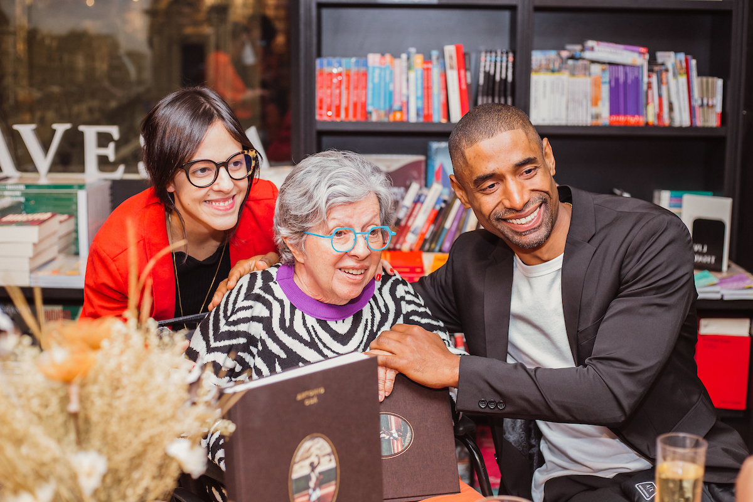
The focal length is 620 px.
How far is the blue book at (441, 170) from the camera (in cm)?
321.3
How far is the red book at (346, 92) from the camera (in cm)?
296.7
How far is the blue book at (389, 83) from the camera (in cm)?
296.1
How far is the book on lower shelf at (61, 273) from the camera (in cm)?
279.1
